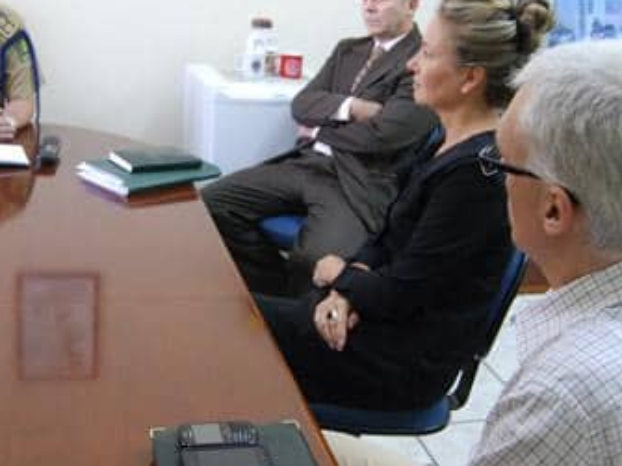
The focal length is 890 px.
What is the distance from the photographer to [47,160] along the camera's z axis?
226 centimetres

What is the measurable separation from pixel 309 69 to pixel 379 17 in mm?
622

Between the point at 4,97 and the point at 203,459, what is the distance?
6.47 ft

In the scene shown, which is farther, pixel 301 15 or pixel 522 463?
pixel 301 15

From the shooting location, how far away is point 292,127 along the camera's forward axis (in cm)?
316

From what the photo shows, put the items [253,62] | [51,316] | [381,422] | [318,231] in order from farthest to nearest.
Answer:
1. [253,62]
2. [318,231]
3. [381,422]
4. [51,316]

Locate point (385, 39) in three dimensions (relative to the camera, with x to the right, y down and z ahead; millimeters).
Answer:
(249, -652, 2989)

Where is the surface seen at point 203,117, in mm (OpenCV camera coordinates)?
(-385, -412, 3135)

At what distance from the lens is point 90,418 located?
114cm

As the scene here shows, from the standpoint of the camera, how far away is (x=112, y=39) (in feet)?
11.0

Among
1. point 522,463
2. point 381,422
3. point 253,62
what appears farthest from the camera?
point 253,62

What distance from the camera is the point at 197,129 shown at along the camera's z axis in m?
3.25

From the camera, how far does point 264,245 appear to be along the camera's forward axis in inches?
113

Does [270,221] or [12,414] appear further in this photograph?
[270,221]

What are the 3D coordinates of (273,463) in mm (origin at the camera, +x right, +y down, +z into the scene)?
(-44, 267, 1043)

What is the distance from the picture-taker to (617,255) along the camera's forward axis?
997 mm

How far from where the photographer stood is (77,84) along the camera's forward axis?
3.37 m

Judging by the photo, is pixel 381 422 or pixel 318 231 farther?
pixel 318 231

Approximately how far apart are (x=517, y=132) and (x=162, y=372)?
60 cm

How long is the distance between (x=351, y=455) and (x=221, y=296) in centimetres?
35

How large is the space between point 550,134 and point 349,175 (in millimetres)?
1791

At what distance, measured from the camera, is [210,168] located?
2.27 metres

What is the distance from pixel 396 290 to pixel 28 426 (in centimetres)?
81
